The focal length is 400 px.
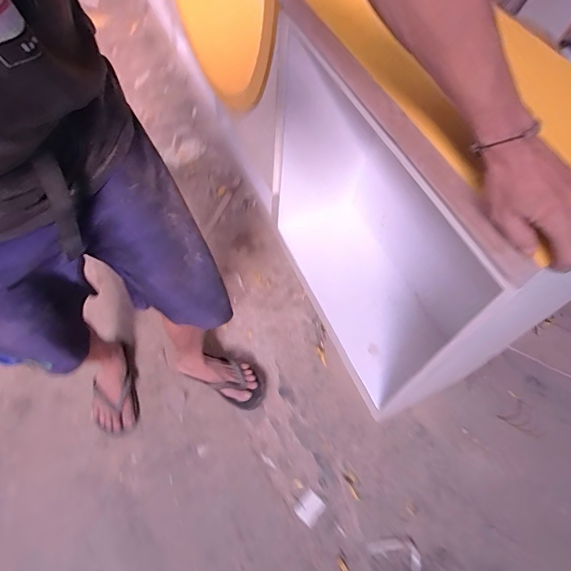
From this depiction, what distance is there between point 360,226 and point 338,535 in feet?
3.11

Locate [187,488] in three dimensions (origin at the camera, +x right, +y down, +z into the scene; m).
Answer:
(-0.250, 0.517, 1.052)

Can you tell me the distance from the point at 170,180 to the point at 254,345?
0.76 m

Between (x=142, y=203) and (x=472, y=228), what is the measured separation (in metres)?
0.46

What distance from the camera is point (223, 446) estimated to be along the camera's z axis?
1.12m

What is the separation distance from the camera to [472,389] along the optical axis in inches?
48.40

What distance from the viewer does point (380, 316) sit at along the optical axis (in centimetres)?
129.0

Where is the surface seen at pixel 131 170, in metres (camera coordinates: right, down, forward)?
(-0.212, -0.160, 0.552)

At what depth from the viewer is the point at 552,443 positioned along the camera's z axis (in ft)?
3.81

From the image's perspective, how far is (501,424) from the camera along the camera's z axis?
3.868 ft

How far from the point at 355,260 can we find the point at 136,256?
87.7 cm

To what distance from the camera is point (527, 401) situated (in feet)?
4.02

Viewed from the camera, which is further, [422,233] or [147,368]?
[422,233]

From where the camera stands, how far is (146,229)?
0.62 meters

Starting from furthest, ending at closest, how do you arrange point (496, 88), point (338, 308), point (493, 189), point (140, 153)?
point (338, 308) > point (140, 153) > point (493, 189) > point (496, 88)

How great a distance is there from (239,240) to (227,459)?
0.75 m

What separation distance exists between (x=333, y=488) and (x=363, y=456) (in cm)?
12.2

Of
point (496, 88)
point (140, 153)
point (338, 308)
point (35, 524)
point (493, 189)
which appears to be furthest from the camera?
point (338, 308)

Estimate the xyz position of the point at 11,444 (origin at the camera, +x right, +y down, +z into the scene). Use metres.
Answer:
(-0.710, 0.410, 1.070)

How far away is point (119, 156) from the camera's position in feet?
1.75

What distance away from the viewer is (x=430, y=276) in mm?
1318

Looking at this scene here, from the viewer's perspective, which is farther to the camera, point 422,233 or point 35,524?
point 422,233

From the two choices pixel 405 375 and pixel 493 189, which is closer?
pixel 493 189
